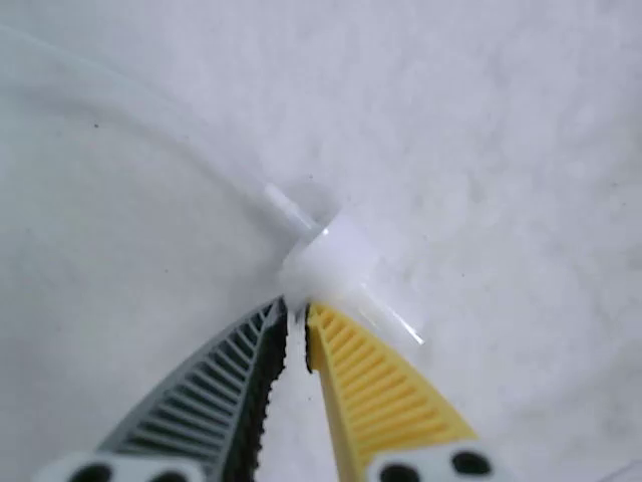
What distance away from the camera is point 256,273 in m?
0.14

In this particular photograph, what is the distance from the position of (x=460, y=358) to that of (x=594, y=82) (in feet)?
0.28

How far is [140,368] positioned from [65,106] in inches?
3.41

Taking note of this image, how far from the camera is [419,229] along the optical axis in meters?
0.13

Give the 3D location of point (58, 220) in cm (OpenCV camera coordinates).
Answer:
(-8.5, -0.7, 14.7)

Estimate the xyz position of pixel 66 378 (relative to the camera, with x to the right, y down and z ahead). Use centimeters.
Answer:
(-8.8, 4.7, 15.6)

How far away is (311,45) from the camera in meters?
0.13

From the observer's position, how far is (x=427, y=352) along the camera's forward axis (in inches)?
5.48

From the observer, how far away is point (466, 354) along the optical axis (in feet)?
0.45

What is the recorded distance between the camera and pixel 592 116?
0.12 meters

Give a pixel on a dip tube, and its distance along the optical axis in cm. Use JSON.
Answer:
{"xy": [330, 258], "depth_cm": 13.0}

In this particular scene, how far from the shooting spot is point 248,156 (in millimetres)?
136

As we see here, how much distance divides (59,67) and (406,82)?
10.5 centimetres

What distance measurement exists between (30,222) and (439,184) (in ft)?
0.43

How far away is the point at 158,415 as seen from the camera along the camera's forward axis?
8.4cm
